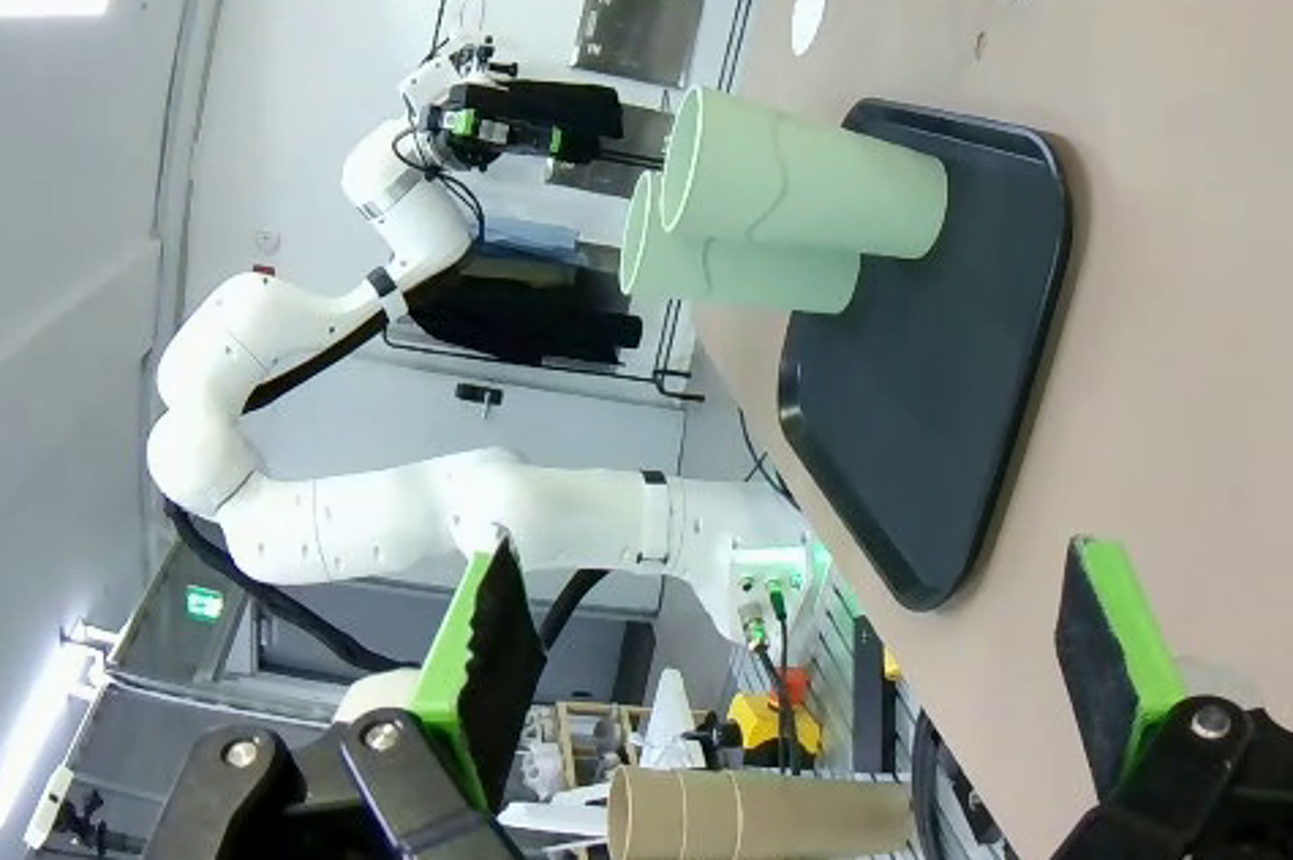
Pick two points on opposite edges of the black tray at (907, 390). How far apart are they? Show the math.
Physical size ≈ 26.4 cm
Edge pixels: (861, 546), (977, 120)
Size in the image = √((977 − 861)² + (546 − 120)²) = 442 px
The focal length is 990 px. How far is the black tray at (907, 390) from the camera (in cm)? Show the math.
Distance = focal length × physical size ÷ size in the image = 990 × 26.4 ÷ 442 = 59.1 cm
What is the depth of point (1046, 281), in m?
0.45
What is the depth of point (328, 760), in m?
0.09
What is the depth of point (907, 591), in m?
0.53
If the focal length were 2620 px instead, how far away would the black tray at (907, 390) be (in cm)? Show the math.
Distance = focal length × physical size ÷ size in the image = 2620 × 26.4 ÷ 442 = 156.5 cm
